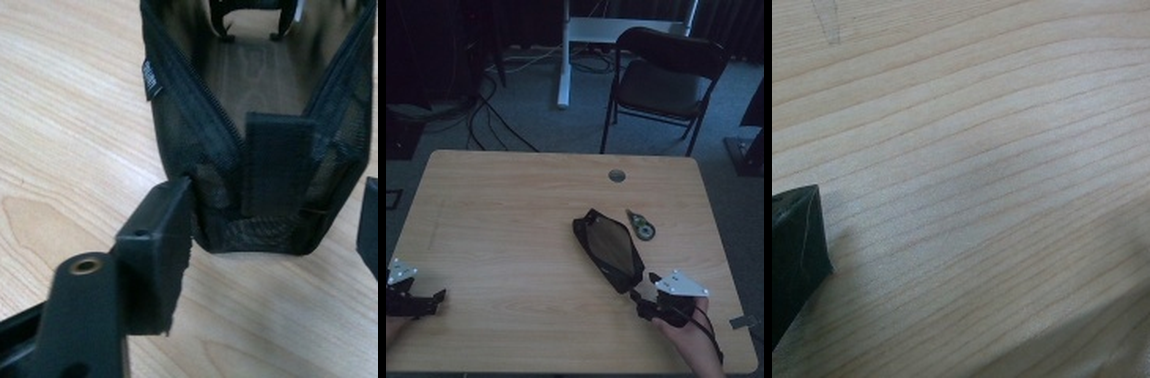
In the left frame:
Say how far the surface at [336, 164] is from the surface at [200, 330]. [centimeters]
around 8.4 cm

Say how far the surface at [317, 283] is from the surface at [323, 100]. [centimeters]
around 7.9 cm

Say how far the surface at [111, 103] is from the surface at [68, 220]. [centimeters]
around 9.2 cm

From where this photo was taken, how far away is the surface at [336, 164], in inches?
around 4.5 in

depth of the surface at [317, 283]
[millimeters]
around 144 mm

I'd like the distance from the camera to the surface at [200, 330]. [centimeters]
around 13.9 cm

